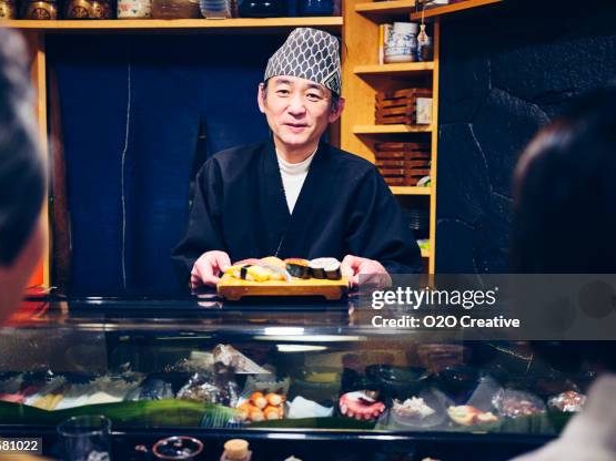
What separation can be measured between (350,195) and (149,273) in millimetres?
2437

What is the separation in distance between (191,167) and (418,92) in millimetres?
1779

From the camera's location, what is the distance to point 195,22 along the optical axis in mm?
4547

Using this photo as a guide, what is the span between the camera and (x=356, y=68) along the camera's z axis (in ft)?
15.2

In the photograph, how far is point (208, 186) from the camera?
10.8 feet

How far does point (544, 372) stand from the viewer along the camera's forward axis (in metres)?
1.99

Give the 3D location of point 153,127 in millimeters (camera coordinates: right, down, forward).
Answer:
(-1167, -777, 4966)

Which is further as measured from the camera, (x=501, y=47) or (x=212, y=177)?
(x=501, y=47)

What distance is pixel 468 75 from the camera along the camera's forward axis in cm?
419

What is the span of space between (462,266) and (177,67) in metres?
2.56

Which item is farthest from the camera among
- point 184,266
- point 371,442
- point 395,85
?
point 395,85

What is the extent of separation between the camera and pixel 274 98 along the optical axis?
3080 millimetres

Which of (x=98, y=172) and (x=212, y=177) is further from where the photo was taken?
(x=98, y=172)

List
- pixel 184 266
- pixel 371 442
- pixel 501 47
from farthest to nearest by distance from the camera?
1. pixel 501 47
2. pixel 184 266
3. pixel 371 442

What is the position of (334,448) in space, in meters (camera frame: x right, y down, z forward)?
(0.07, 0.58, 1.74)

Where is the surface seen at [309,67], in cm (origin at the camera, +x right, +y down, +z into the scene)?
(0, -76, 307)

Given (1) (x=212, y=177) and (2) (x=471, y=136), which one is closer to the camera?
(1) (x=212, y=177)

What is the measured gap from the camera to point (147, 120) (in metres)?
4.97

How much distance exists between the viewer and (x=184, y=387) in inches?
75.6

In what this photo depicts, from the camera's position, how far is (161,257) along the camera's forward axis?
5107mm

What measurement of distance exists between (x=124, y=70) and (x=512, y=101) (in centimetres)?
283

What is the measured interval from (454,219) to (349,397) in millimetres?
2660

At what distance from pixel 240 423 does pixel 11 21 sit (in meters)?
3.92
